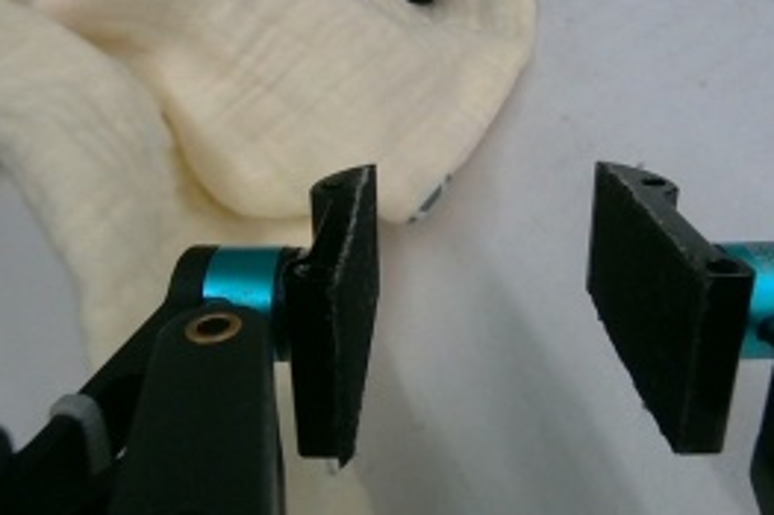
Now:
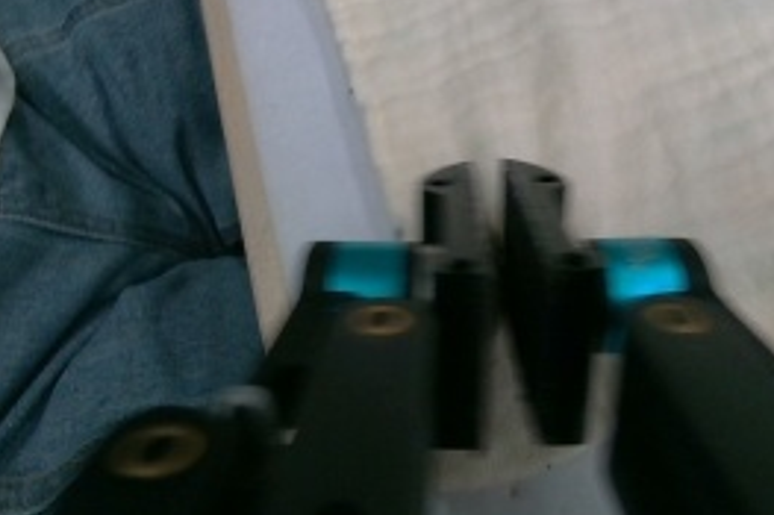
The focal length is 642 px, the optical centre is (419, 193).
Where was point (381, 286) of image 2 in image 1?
on the gripper
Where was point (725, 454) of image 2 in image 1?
on the gripper
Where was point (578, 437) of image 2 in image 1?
on the gripper
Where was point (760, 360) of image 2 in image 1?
on the gripper
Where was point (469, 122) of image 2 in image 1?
hidden
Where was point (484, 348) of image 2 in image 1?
on the gripper
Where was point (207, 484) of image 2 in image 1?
on the gripper
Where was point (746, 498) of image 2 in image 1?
on the gripper
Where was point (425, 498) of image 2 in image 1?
on the gripper
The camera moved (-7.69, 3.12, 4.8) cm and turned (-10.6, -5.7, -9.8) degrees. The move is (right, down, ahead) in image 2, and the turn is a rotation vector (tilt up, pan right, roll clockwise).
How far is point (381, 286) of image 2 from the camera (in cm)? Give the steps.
Match in image 1: it moves with the camera, so can't triangulate
Depth: about 7.9 cm
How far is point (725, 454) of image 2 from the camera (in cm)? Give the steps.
Match in image 1: it moves with the camera, so can't triangulate
Depth: about 5.1 cm
